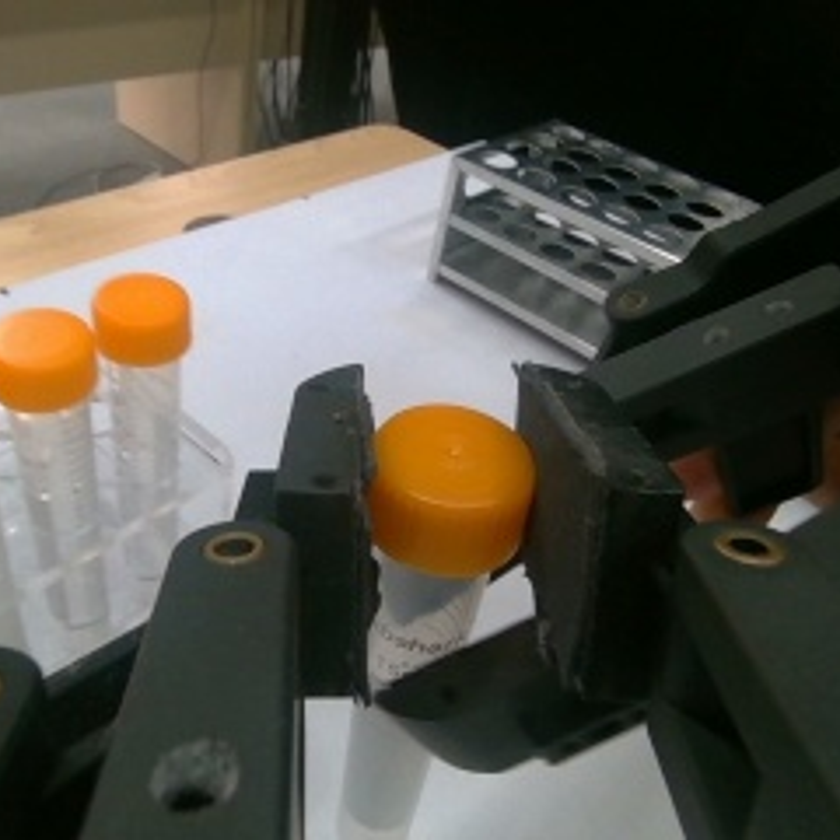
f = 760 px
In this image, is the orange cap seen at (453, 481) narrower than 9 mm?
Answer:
nope
